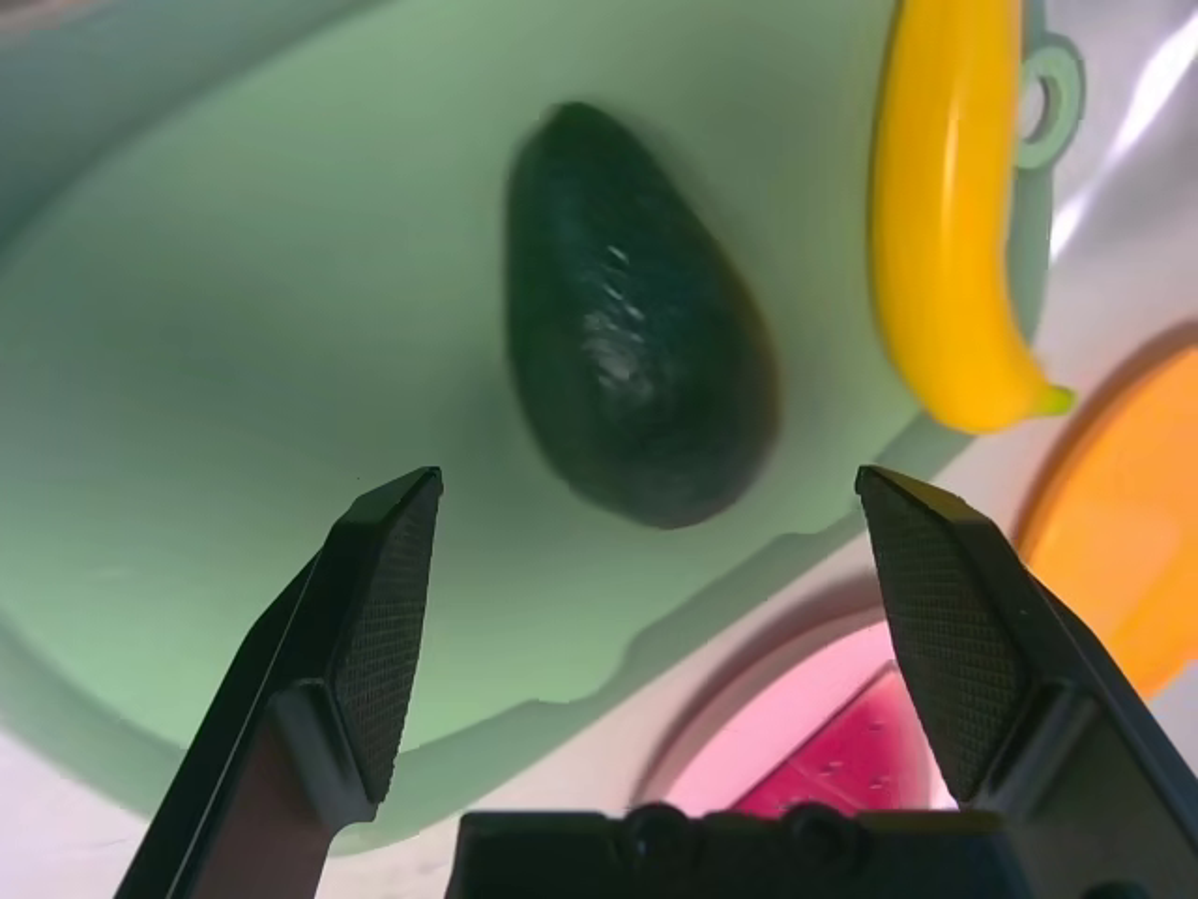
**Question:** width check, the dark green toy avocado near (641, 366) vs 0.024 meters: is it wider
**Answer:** yes

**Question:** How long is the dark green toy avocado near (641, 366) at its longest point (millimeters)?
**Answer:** 95

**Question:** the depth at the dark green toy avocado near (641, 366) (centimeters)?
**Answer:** 15.2

